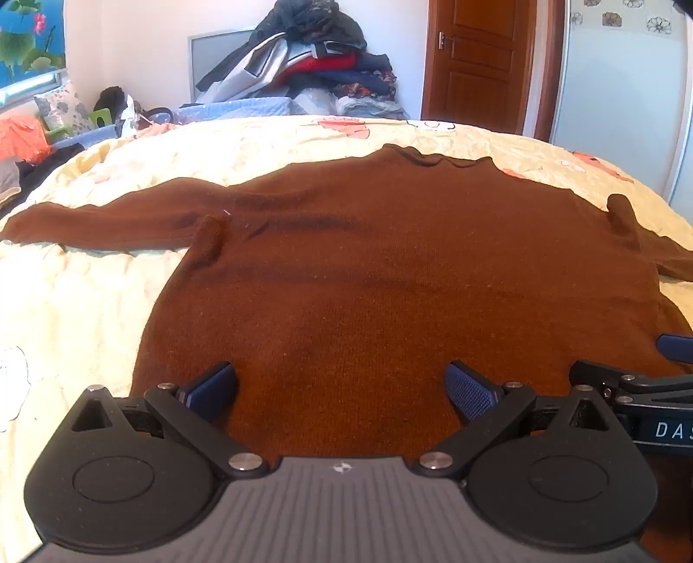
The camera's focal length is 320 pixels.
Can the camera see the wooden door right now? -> yes
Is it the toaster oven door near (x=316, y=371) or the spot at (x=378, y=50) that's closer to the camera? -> no toaster oven door in this image
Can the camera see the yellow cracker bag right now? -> no
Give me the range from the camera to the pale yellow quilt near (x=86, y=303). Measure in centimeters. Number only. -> 20.6
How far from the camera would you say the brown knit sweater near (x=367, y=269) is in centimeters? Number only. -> 23.4
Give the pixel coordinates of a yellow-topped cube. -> not found
